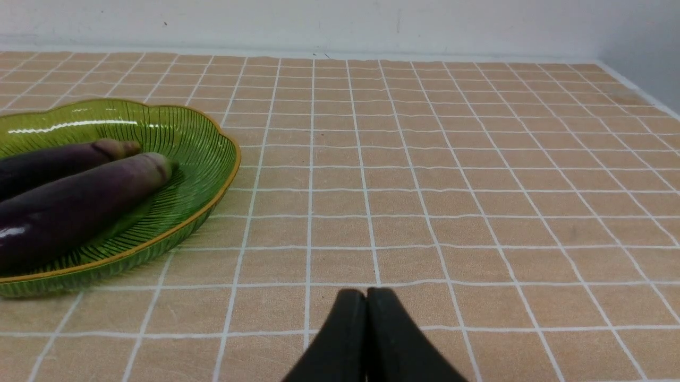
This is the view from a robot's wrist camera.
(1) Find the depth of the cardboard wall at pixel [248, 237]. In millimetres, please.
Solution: No cardboard wall in view, so I can't say.
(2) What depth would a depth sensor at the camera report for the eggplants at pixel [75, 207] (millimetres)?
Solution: 309 mm
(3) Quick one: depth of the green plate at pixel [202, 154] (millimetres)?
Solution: 423 mm
